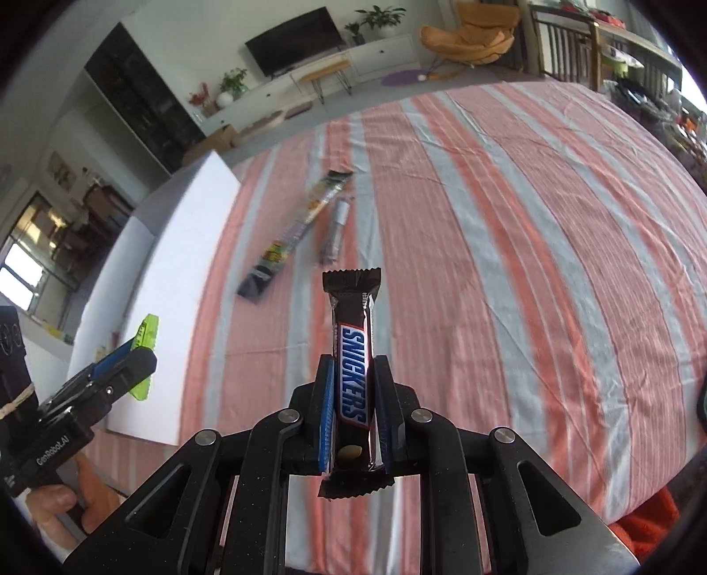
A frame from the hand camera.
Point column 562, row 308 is 0.0 inches above the tabletop.
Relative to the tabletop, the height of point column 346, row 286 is 4.1 inches.
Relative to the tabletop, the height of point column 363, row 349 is 4.0 inches.
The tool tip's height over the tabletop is 3.6 inches.
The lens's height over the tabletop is 8.3 inches.
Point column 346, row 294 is 4.0 inches above the tabletop.
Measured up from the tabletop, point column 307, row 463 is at 5.5 inches.
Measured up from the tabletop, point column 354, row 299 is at 4.0 inches.
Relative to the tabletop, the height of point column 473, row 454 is 4.7 inches.
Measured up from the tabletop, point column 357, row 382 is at 4.1 inches.
